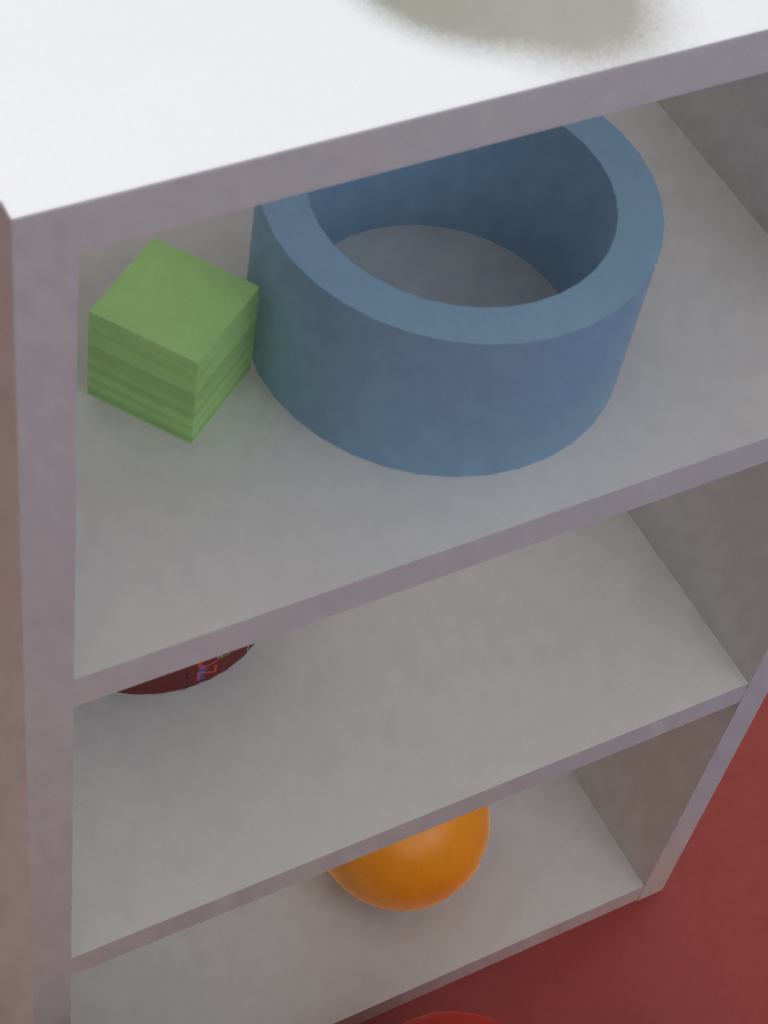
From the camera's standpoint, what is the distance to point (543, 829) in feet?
2.447

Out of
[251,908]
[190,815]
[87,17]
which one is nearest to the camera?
[87,17]

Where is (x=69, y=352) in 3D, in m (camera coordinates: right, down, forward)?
(-0.055, -0.028, 0.340)

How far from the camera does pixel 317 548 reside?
456mm

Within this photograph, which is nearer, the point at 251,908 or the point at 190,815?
the point at 190,815

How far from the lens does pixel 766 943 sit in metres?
0.741

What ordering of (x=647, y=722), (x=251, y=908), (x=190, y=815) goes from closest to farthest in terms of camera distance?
(x=190, y=815), (x=647, y=722), (x=251, y=908)

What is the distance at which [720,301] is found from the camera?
52.4 centimetres

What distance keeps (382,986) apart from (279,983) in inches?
1.46

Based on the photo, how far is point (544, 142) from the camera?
1.620 ft

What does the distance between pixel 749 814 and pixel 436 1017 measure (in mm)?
188

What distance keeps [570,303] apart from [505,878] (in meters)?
0.338

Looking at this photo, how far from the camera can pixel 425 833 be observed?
26.64 inches

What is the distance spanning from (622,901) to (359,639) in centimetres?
19.1

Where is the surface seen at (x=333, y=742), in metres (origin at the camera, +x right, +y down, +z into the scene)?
(-0.015, 0.070, 0.591)

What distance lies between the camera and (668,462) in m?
0.487

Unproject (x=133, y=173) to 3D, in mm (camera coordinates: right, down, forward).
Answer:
(-41, -56, 319)

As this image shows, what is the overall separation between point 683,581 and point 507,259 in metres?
0.163

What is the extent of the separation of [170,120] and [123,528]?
0.145 m

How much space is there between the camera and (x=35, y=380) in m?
0.341

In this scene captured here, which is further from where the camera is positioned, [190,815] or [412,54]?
[190,815]

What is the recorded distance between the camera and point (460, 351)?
1.439ft
